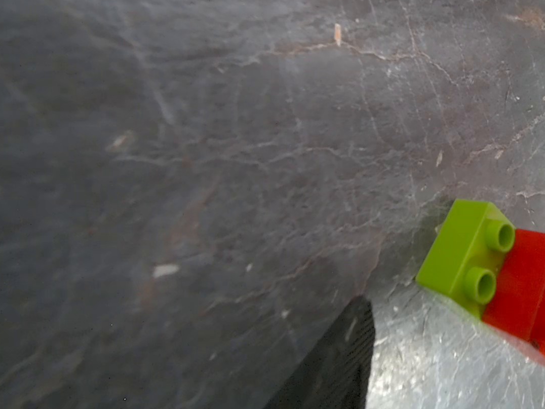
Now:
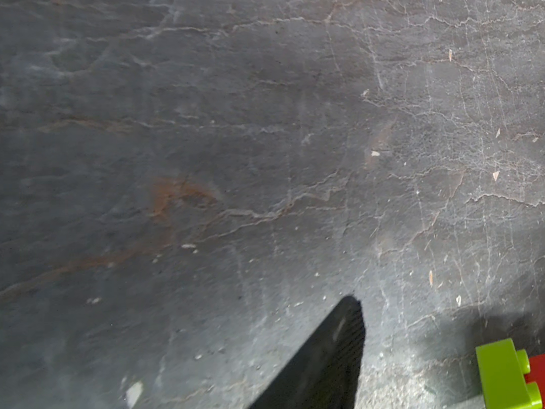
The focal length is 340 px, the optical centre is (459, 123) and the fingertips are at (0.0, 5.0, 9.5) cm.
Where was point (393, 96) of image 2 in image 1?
[204, 135]
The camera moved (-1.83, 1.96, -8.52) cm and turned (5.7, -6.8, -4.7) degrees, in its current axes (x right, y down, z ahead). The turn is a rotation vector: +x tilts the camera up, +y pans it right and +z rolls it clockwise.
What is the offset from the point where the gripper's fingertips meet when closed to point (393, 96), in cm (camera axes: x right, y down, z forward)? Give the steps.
Match in image 1: (204, 135)
Lens distortion: small
Without the rotation = (204, 135) rotated by (-5.7, 6.8, 4.7) degrees = (260, 149)
Parallax in x = 260 - 393 = -133 px
Pixels from centre = 260 - 459 = -199 px
Depth = (focal length × move right - pixels from centre × move ahead) / parallax = (340 × (-1.83) - (-199) × (-8.52)) / (-133) = (-622.2 - 1695.48) / (-133) = -2317.68 / (-133) = 17.4 cm
Right of the camera = (x - centre x) × depth / focal length = (393 - 459) × 17.4 / 340 = -3.4 cm
Down from the camera = (y - centre y) × depth / focal length = (96 - 123) × 17.4 / 340 = -1.4 cm
From the fingertips = (right, down, depth) - fingertips = (-3.4, -1.4, 17.4) - (0.0, 5.0, 9.5) = (-3.4, -6.4, 7.9) cm
Between the fingers? no
